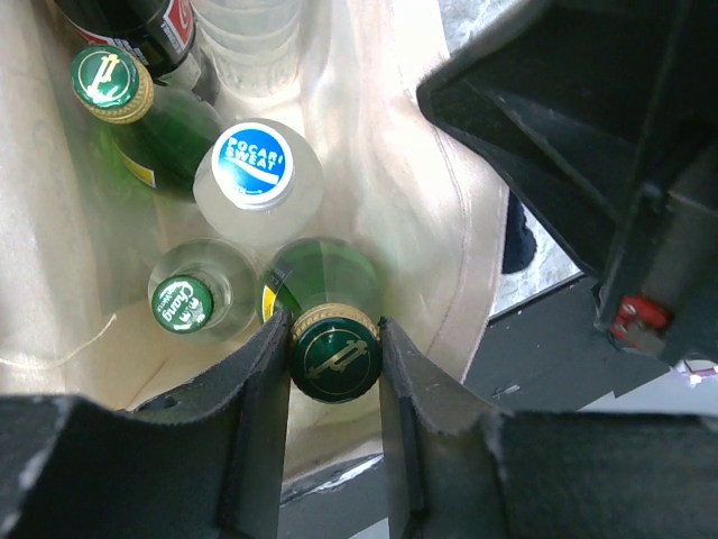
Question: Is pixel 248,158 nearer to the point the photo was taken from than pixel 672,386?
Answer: Yep.

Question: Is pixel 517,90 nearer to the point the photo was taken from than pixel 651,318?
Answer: Nope.

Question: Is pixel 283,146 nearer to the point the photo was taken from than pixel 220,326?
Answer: Yep.

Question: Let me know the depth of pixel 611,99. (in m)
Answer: 0.079

